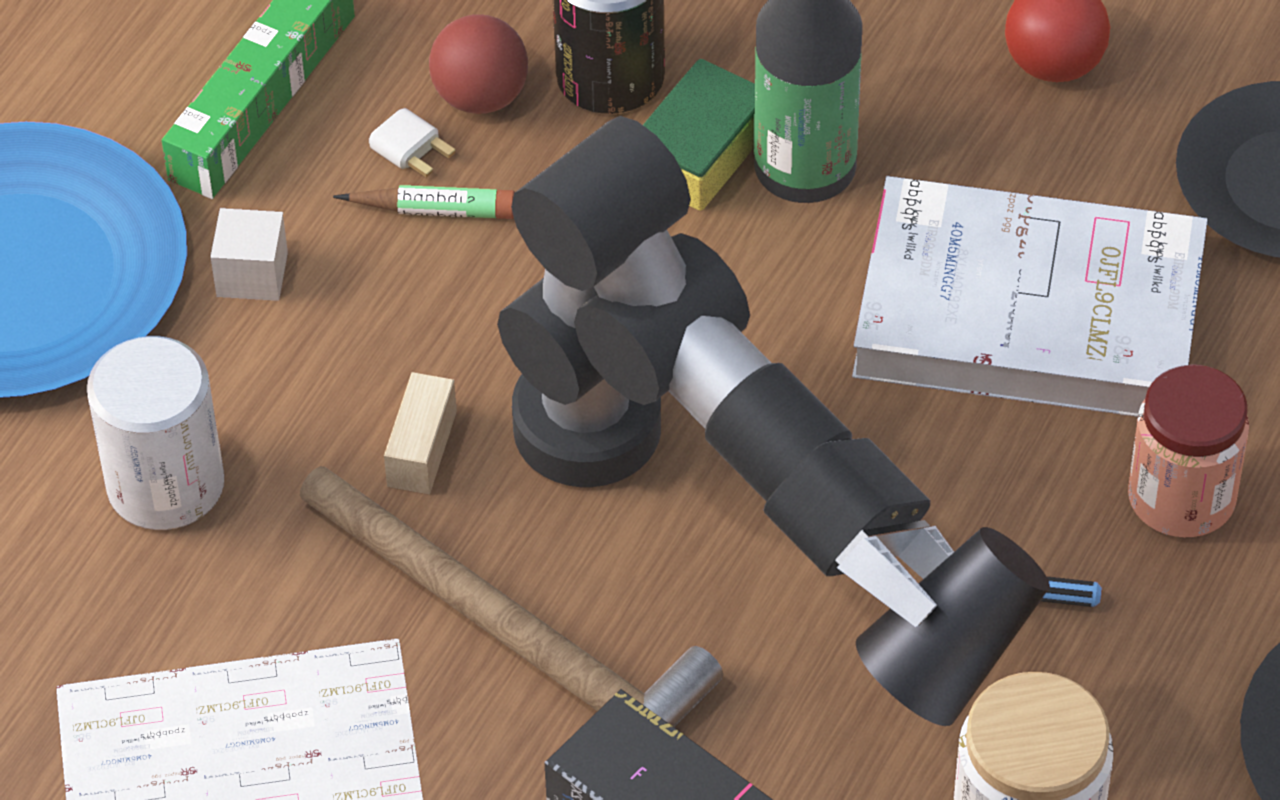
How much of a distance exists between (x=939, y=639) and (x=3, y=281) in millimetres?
708

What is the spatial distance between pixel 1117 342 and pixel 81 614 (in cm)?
67.4

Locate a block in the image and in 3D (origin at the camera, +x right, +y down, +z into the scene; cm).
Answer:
[420, 433], at (-13.7, 2.1, 259.4)

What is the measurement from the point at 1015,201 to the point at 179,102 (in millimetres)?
571

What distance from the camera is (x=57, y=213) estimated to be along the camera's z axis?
274.5 cm

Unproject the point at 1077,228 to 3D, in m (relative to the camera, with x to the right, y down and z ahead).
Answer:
(0.284, -0.111, 2.689)

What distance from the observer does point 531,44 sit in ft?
9.30

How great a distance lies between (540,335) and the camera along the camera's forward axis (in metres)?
2.51

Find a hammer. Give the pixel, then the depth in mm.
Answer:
(503, 609), 2524 mm

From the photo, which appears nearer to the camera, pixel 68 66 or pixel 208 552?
pixel 208 552

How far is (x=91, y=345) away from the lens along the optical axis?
2.67 meters

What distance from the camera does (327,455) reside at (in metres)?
2.63

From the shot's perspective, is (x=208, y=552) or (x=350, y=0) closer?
(x=208, y=552)

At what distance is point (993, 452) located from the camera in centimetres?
262.2

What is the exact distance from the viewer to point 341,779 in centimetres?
248.1

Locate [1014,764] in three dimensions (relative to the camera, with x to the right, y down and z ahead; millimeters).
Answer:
(210, 204, 2321)

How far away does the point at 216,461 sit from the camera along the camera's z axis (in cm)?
257.9

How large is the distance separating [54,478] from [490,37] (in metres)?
0.42

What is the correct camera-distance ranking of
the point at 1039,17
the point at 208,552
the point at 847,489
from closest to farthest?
the point at 847,489
the point at 208,552
the point at 1039,17
